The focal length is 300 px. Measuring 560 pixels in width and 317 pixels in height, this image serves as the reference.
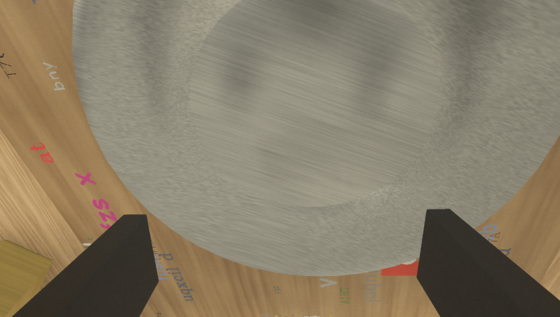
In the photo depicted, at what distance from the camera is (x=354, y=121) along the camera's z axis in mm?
119

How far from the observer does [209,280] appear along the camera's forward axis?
0.634 ft

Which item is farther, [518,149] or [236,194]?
[236,194]

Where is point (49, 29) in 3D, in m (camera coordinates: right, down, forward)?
(-0.087, -0.049, 0.114)

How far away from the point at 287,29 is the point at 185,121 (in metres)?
0.055

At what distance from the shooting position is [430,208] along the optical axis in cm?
13.0

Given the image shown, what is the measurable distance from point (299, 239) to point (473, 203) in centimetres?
7.7

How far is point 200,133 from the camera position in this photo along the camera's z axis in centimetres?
12.8

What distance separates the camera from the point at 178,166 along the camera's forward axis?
132 millimetres

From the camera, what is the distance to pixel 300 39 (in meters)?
0.104

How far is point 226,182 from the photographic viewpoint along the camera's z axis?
0.461 ft

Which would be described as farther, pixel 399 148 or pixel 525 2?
pixel 399 148

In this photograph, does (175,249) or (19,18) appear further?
(175,249)

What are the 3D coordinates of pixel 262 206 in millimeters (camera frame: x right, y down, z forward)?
(-8, 23, 146)

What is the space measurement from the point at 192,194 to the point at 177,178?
1.0 cm

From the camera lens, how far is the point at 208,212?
14.3cm
